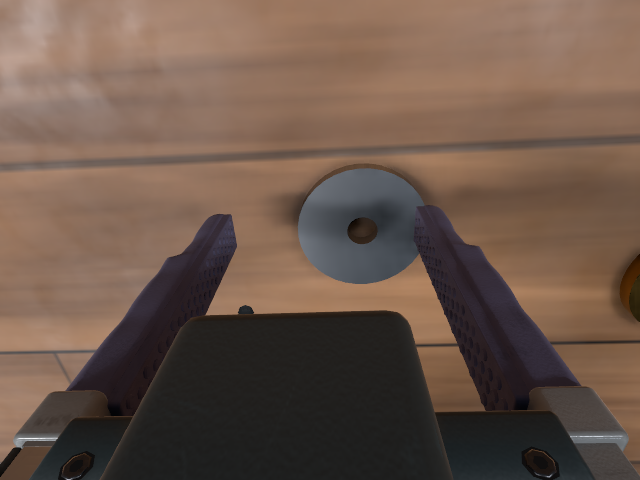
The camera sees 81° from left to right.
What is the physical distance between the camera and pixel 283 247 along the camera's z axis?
0.693 feet

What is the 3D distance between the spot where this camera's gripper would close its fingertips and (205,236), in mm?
52

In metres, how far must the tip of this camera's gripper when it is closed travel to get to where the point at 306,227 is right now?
0.03

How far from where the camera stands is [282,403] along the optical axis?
0.04 m

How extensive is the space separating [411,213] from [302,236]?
58 mm

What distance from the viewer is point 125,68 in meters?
0.17

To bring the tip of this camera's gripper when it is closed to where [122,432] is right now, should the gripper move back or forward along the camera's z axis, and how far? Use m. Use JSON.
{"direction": "back", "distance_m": 0.108}

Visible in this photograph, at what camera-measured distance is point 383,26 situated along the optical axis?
0.518ft

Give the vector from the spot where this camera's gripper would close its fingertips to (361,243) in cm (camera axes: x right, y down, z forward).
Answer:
(2.1, 0.8, 3.2)

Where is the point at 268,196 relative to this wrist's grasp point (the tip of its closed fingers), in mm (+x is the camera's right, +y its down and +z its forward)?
(-29, -17, 28)

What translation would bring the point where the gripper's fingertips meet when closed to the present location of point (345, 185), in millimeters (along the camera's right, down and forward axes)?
(11, -21, 15)

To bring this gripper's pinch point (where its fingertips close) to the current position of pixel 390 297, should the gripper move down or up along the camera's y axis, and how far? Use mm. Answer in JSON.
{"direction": "down", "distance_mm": 41}

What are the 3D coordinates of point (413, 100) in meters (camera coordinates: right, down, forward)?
(0.043, -0.064, 0.172)

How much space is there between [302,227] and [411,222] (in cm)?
5.7

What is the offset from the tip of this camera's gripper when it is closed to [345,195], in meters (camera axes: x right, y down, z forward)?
(0.011, -0.016, 0.018)

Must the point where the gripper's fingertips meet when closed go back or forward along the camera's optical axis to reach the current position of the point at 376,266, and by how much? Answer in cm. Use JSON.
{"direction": "forward", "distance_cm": 3.8}

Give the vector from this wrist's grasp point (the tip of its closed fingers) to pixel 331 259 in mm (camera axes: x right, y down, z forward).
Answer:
(5, 17, 36)

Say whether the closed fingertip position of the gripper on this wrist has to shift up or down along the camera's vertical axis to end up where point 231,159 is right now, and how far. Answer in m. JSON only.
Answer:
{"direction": "up", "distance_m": 0.035}

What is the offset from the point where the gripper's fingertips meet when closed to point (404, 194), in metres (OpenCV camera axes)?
(0.040, -0.017, 0.017)

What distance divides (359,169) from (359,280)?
0.213 ft
